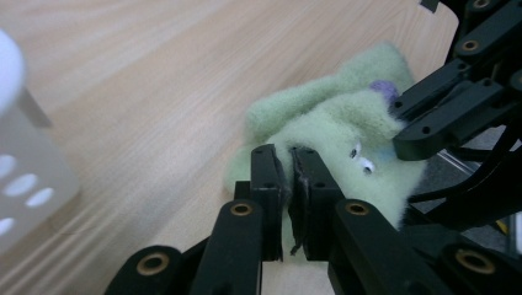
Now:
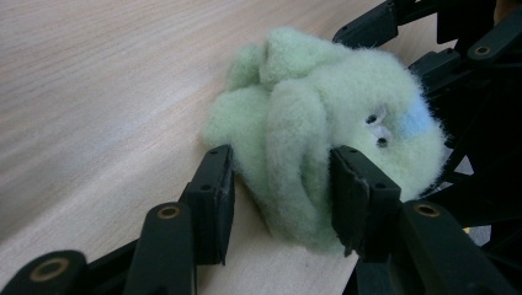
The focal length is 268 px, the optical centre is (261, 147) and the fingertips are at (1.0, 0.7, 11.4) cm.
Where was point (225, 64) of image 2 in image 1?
[238, 122]
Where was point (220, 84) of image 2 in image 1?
[237, 139]
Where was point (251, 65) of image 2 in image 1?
[251, 128]
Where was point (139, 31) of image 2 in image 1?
[170, 113]
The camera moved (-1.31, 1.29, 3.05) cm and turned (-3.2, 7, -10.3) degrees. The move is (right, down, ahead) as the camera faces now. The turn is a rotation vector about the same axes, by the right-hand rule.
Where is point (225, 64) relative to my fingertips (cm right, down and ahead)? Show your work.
In image 1: (238, 122)
Lens distortion: small
Corrected for the turn = (238, 122) rotated by (3.2, -7, 10.3) degrees = (211, 100)
Parallax in y = 100 − 64 = 36 px
Pixels from centre = 100 − 147 = -47 px
Depth = (focal length × move down − pixels from centre × move ahead) / parallax = (268 × 1.29 − (-47) × 3.05) / 36 = (345.72 − (-143.35)) / 36 = 489.07 / 36 = 13.6 cm
Right of the camera = (x − centre x) × depth / focal length = (225 − 261) × 13.6 / 268 = -1.8 cm
Down from the camera = (y − centre y) × depth / focal length = (64 − 147) × 13.6 / 268 = -4.2 cm
Offset = (right, down, depth) − fingertips = (-1.8, -4.2, 13.6) − (1.0, 0.7, 11.4) = (-2.8, -4.9, 2.2) cm
If I closed now, would that point be between the fingertips? no
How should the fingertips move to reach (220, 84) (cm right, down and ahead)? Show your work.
In image 1: (237, 139)
Lens distortion: small
Corrected for the turn = (237, 139) rotated by (3.2, -7, 10.3) degrees = (207, 117)
Parallax in y = 117 − 84 = 33 px
Pixels from centre = 117 − 147 = -30 px
Depth = (focal length × move down − pixels from centre × move ahead) / parallax = (268 × 1.29 − (-30) × 3.05) / 33 = (345.72 − (-91.5)) / 33 = 437.22 / 33 = 13.2 cm
Right of the camera = (x − centre x) × depth / focal length = (220 − 261) × 13.2 / 268 = -2.0 cm
Down from the camera = (y − centre y) × depth / focal length = (84 − 147) × 13.2 / 268 = -3.1 cm
Offset = (right, down, depth) − fingertips = (-2.0, -3.1, 13.2) − (1.0, 0.7, 11.4) = (-3.0, -3.8, 1.8) cm
If I closed now, would that point be between the fingertips? no
